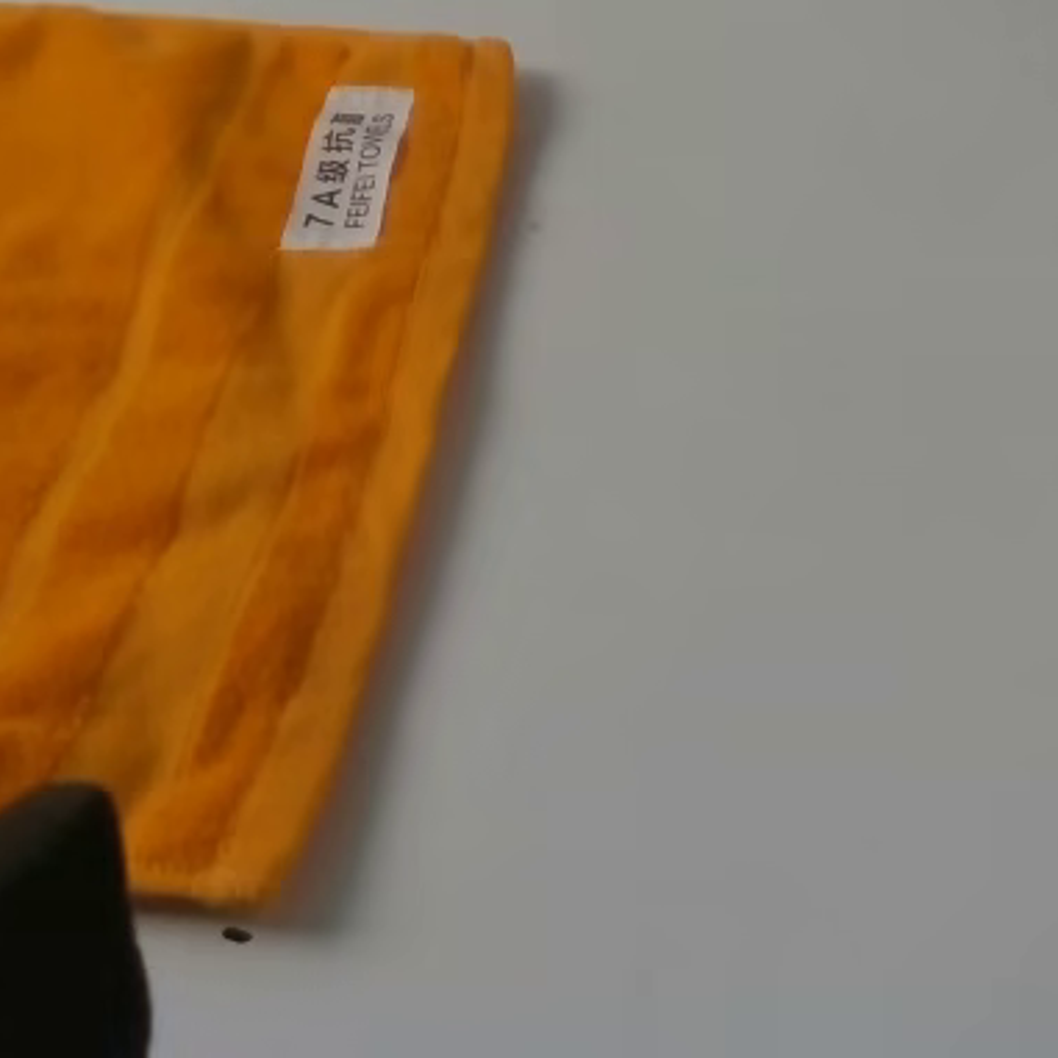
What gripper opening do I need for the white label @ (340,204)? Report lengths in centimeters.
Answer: 2.8 centimeters.
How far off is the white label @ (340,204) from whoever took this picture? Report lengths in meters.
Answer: 0.524 meters.
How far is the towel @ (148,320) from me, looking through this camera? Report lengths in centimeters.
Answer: 48.8 centimeters.
